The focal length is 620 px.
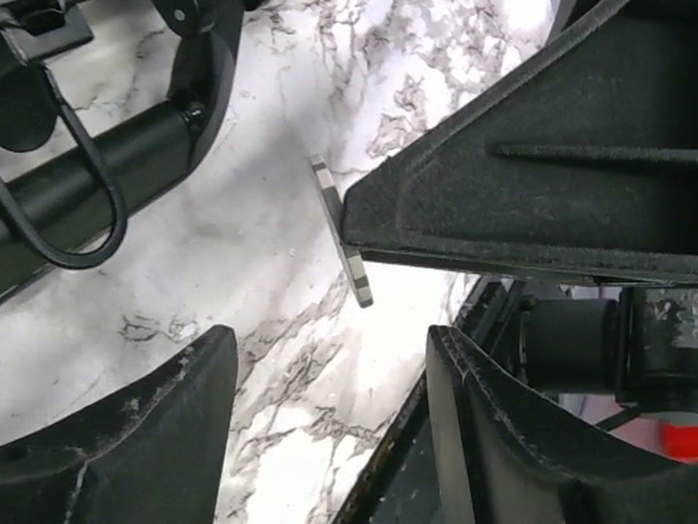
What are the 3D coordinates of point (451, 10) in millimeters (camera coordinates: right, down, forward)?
(63, -155, 378)

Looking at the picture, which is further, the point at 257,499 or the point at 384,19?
the point at 384,19

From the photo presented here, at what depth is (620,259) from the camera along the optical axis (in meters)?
0.12

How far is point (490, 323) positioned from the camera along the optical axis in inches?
15.15

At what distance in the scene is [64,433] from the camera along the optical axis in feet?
0.28

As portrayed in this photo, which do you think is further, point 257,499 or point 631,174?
point 257,499

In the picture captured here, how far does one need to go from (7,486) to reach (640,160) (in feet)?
0.39

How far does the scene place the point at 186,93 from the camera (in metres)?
0.18

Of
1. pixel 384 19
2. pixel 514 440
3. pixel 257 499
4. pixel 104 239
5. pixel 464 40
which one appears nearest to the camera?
pixel 514 440

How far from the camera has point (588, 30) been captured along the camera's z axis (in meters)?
0.13

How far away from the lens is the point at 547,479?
5.9cm

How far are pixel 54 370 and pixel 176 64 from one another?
0.307 ft

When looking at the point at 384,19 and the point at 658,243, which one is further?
the point at 384,19

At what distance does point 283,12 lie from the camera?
0.840ft

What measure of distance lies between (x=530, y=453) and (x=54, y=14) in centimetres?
11.9

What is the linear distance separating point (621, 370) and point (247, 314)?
23.5cm

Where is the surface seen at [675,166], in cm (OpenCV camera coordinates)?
(6.6, -1.9, 12.2)

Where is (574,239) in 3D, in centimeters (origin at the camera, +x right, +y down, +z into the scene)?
(4.7, -0.5, 12.8)

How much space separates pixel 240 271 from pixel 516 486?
17.2 cm

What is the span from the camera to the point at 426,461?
31.8 cm

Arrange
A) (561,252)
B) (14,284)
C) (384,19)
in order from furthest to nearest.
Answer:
1. (384,19)
2. (14,284)
3. (561,252)

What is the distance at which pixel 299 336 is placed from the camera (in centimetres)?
25.2

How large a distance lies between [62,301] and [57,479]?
125mm
